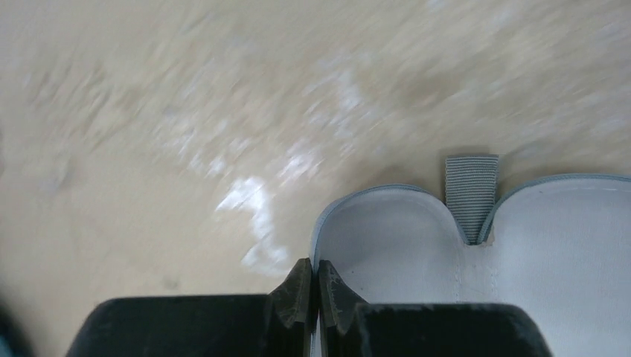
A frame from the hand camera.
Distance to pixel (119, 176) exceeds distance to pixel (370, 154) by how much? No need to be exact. ~0.05 m.
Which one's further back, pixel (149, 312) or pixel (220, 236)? Pixel (220, 236).
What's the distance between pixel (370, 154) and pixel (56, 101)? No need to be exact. ~0.21 m.
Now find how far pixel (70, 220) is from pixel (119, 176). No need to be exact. ~0.06 m.
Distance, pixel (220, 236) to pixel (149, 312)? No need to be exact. ~0.16 m.
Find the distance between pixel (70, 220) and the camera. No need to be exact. ~0.23 m.
